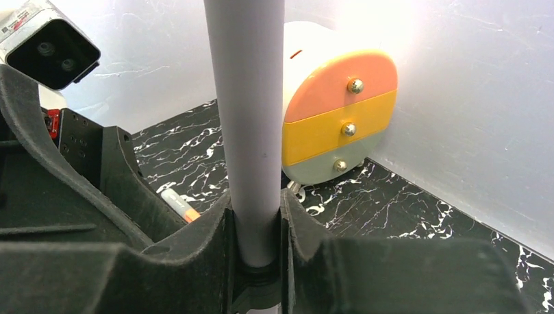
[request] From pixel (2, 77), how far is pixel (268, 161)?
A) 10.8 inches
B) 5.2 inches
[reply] B
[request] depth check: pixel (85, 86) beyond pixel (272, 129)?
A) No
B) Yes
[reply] B
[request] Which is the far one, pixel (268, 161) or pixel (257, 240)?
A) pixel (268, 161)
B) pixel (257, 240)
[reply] B
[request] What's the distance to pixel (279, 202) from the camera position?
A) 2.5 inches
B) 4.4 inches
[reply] B
